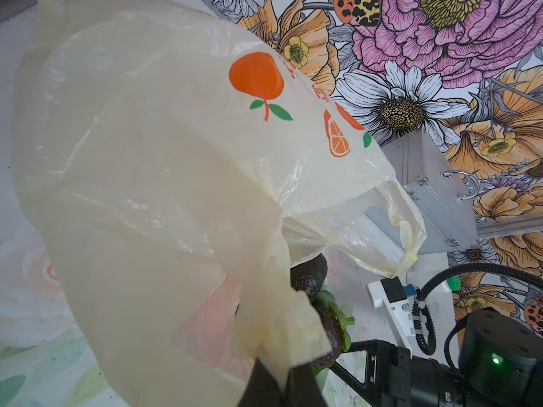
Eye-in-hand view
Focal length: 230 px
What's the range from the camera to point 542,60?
The camera is 38.4 centimeters from point 542,60.
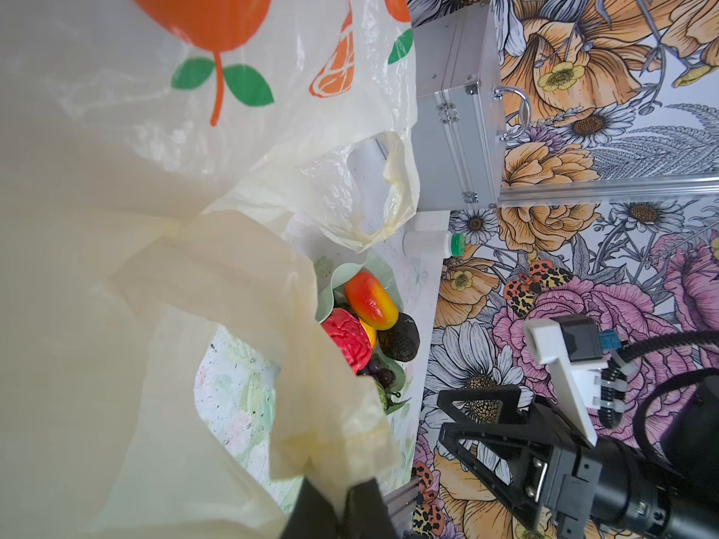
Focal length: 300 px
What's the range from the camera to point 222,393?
The camera is 27.4 centimeters from point 222,393.
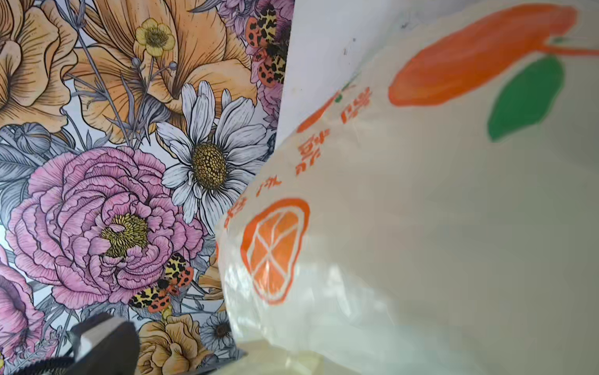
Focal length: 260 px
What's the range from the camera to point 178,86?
The camera is 49.9 centimeters from point 178,86.
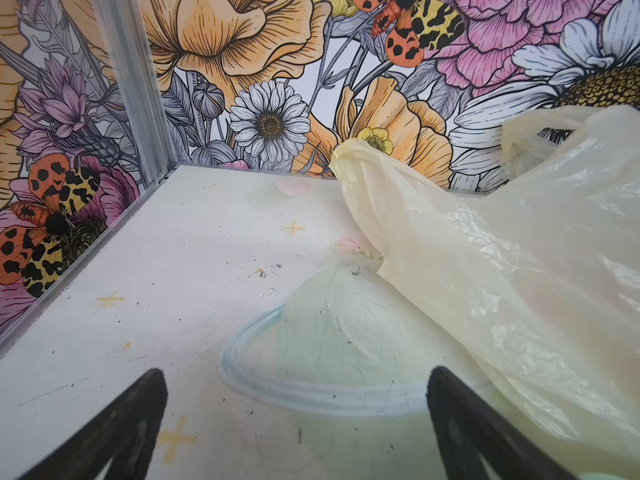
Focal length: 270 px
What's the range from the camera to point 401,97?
The camera is 38.9 centimeters from point 401,97.
